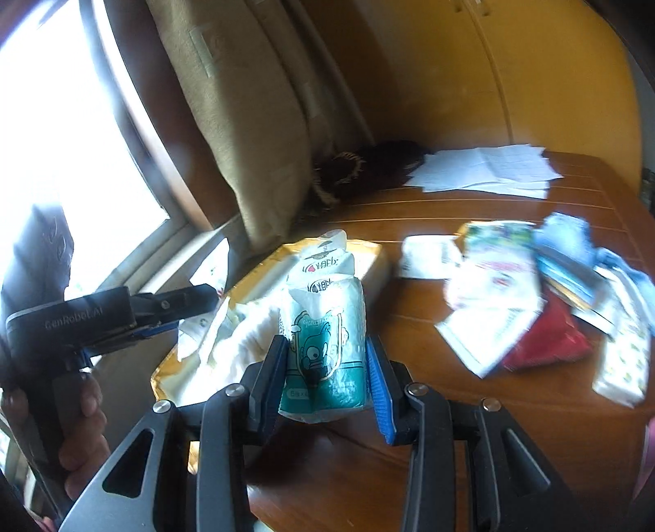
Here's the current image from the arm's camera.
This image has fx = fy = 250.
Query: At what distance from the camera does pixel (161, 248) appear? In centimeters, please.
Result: 44.3 centimeters
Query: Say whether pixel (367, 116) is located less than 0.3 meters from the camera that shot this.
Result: No
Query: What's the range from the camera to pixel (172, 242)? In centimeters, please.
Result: 45.9 centimeters
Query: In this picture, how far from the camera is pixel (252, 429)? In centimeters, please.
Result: 6.2 centimeters
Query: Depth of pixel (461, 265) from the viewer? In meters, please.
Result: 0.207 meters
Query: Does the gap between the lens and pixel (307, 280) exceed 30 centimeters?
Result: No
